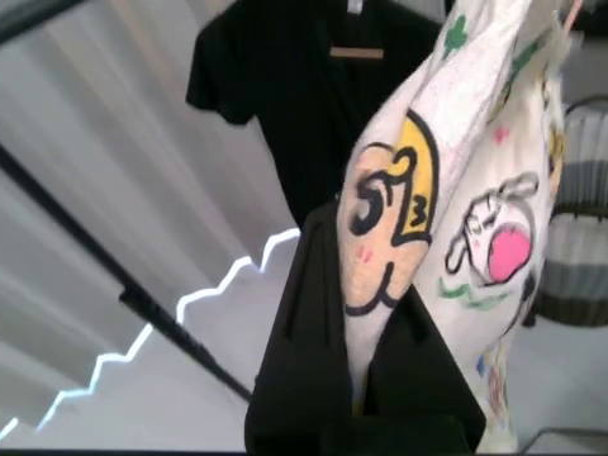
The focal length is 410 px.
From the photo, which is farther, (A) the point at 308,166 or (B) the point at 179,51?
(B) the point at 179,51

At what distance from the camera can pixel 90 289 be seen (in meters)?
1.269

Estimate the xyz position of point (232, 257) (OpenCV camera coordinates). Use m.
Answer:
(-0.258, 0.110, 1.500)

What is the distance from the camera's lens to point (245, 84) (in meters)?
0.707

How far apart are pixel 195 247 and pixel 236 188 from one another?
0.815ft

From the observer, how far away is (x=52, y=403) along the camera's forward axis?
1.386m

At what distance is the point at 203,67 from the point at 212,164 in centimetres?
56.0

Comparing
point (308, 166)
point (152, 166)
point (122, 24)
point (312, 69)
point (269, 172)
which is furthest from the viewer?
point (269, 172)

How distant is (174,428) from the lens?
1244 millimetres

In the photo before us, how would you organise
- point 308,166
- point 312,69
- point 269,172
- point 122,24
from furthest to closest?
point 269,172
point 122,24
point 308,166
point 312,69

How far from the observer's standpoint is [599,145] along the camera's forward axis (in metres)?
0.993

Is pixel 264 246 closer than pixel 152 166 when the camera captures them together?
No

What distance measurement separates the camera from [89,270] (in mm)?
1231

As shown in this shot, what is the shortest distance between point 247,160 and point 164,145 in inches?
10.61

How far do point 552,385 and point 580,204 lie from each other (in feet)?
1.665

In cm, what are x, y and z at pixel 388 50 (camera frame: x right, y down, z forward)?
(12.2, -25.5, 58.4)

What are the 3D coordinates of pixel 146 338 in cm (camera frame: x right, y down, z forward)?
(-56.8, 40.2, 147.5)

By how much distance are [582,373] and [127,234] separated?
1306 millimetres

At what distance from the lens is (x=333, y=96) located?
0.662 m

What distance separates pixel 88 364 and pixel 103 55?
1.019 m

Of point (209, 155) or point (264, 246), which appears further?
point (264, 246)

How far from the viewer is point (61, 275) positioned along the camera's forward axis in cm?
119.1

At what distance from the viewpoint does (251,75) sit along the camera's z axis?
690 millimetres
